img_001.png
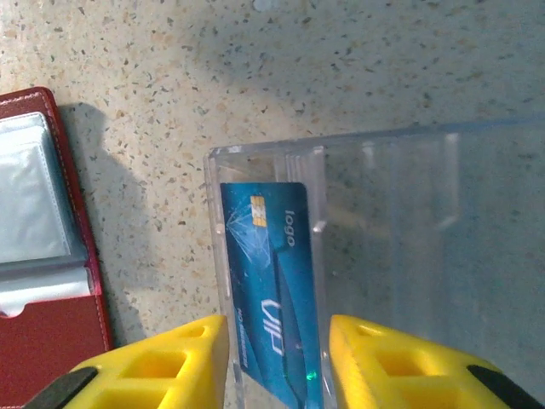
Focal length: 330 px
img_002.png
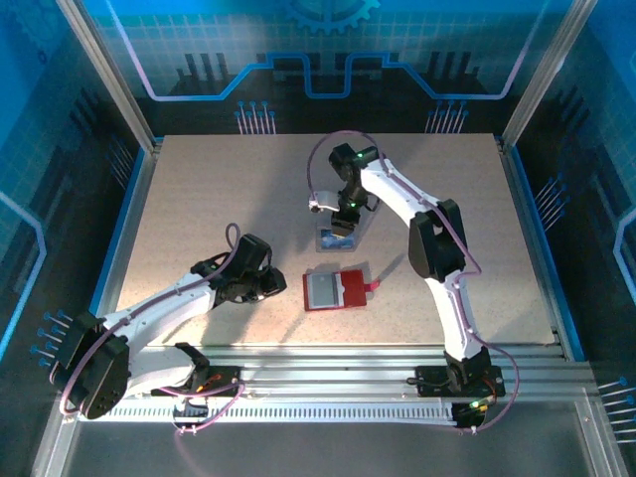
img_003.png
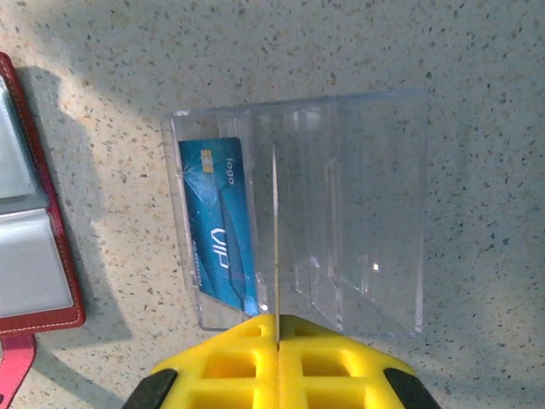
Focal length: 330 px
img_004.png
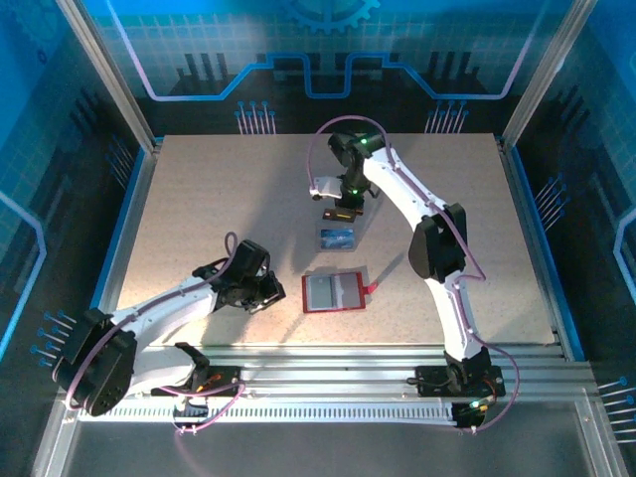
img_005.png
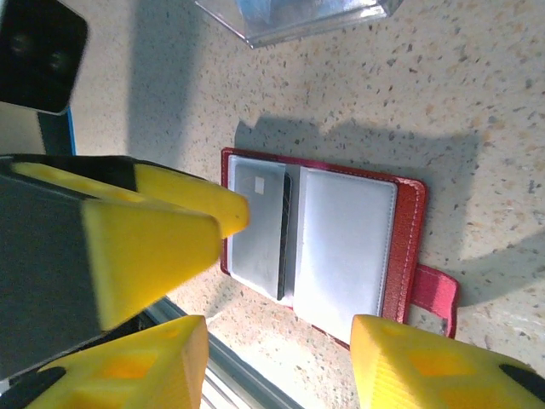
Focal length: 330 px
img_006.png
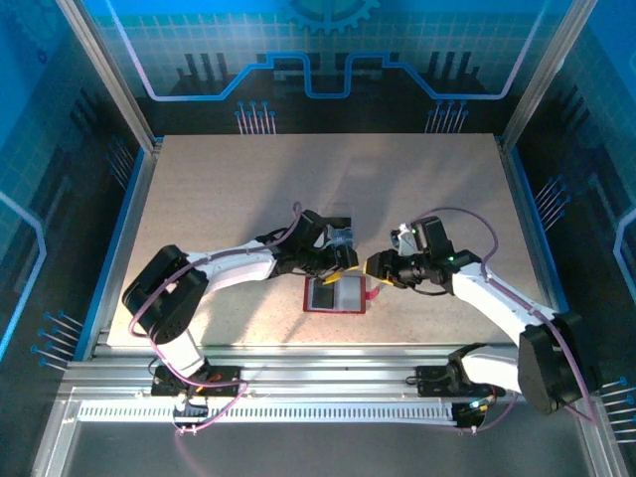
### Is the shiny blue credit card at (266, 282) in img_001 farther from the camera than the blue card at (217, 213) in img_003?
no

